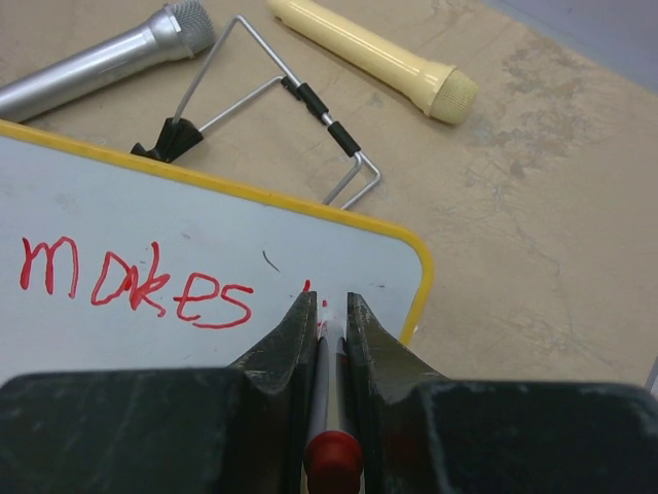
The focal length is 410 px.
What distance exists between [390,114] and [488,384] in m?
0.392

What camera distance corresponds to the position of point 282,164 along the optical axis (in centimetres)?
37.9

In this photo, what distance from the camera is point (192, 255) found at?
0.657ft

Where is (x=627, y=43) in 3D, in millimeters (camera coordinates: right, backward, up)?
(305, -419, 220)

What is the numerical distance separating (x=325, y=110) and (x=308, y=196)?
104mm

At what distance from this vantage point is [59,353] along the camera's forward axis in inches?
8.31

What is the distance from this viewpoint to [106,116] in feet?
1.272

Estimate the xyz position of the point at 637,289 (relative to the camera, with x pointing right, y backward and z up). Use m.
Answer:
(0.268, -0.356, -0.032)

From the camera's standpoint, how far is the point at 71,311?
20.6 centimetres

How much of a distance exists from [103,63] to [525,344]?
1.491ft

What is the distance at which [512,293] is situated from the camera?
35.2 centimetres

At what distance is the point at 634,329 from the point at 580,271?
0.216 ft

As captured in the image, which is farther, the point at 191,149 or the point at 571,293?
the point at 191,149

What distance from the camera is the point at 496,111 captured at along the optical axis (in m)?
0.401

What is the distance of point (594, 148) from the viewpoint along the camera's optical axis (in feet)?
1.289

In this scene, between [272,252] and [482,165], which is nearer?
[272,252]

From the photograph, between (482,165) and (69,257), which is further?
(482,165)
